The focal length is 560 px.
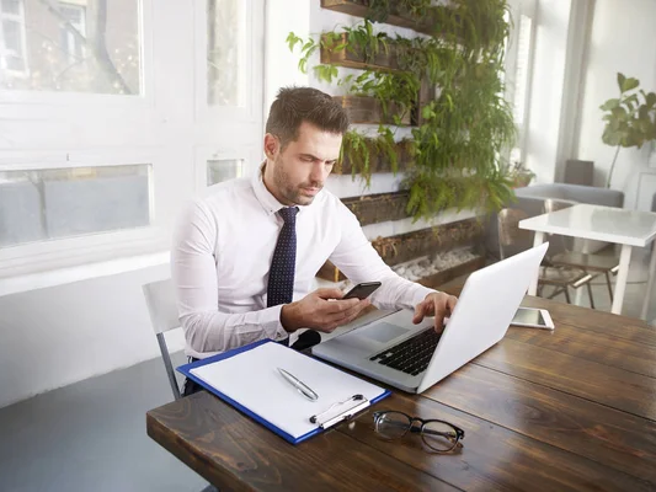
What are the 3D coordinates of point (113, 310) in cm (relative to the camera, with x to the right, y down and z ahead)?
(-94, 29, 245)

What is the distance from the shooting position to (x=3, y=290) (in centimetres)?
212

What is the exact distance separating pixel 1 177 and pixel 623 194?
4759mm

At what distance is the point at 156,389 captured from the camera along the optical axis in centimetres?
239

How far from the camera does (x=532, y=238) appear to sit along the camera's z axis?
392cm

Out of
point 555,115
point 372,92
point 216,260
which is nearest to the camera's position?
point 216,260

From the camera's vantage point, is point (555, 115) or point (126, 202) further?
point (555, 115)

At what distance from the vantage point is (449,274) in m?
4.09

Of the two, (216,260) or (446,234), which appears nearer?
(216,260)

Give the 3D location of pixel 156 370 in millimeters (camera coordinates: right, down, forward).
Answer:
(-785, 573, 2548)

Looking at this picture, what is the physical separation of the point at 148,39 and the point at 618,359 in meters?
2.26

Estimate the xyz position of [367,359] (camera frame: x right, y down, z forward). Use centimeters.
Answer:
(8, 23, 111)

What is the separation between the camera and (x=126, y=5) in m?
2.44

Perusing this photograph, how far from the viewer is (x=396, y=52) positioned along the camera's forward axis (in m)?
3.35

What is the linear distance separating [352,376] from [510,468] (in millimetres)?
329

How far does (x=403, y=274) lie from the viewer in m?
3.70

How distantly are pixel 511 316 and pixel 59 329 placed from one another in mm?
1829

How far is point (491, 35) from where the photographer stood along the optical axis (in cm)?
409

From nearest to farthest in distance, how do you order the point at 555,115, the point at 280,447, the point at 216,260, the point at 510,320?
the point at 280,447, the point at 510,320, the point at 216,260, the point at 555,115

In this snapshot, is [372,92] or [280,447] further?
[372,92]

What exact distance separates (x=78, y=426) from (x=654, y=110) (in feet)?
15.5

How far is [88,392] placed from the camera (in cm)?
232

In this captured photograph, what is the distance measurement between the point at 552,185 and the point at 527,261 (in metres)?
4.59
